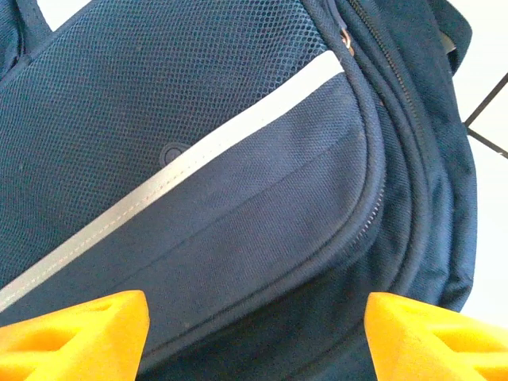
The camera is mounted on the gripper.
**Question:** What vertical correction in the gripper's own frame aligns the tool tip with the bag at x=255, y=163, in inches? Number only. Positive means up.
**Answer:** 1.2

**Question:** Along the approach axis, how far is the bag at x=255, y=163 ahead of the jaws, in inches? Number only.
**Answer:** 1.6

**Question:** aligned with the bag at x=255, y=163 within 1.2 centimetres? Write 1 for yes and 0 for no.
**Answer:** 0

